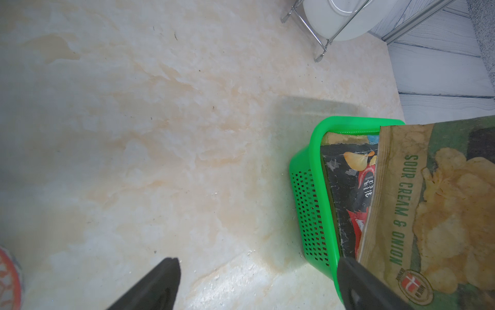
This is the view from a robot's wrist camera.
<question>Is 0.4 metres more than the distance from the fingertips to the basket @ (316, 150)?</question>
<answer>Yep</answer>
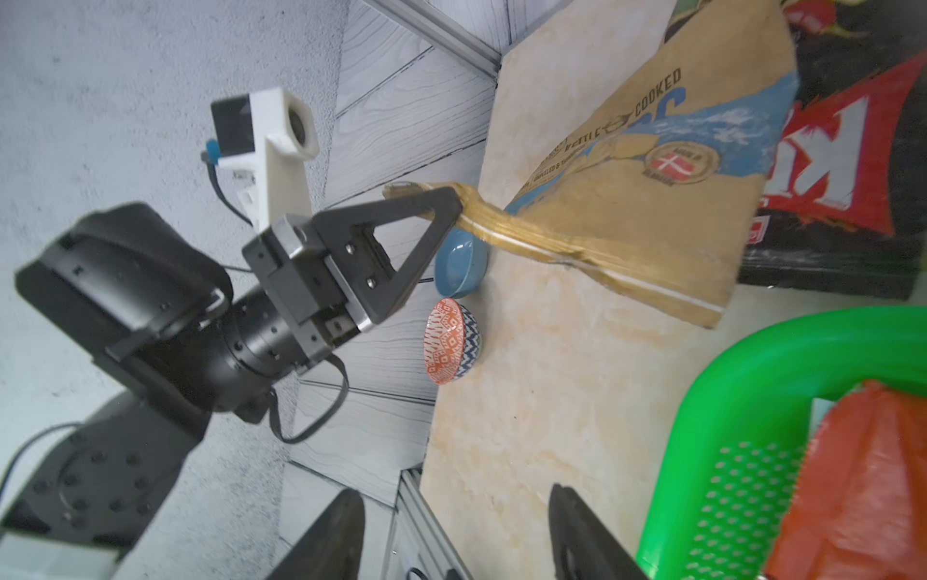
<question>Is 0.3 metres more than the distance from the fingertips to the green basket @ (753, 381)?</question>
<answer>Yep</answer>
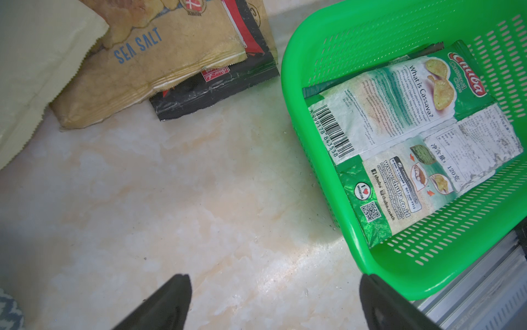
<question>Is 0.3 metres more than the distance from the fingertips to the black bag @ (216, 94)?</question>
<answer>Yep</answer>
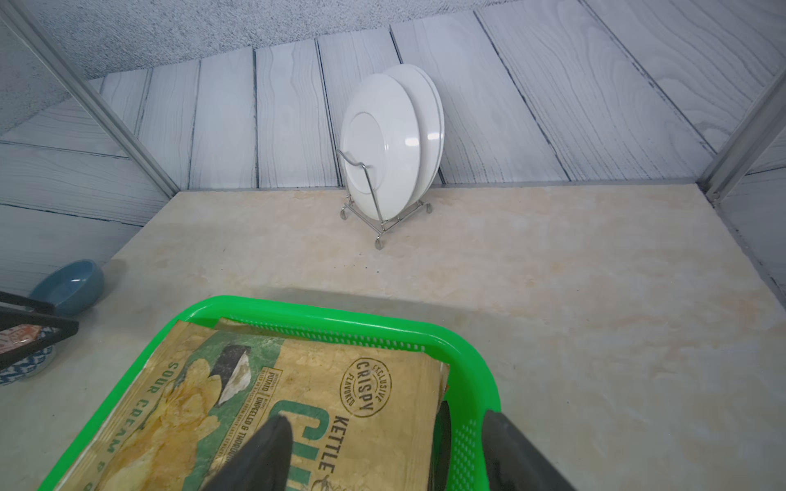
<question>Is 0.3 metres more than the distance from the fingertips to the basket @ (339, 318)?</question>
<answer>Yep</answer>
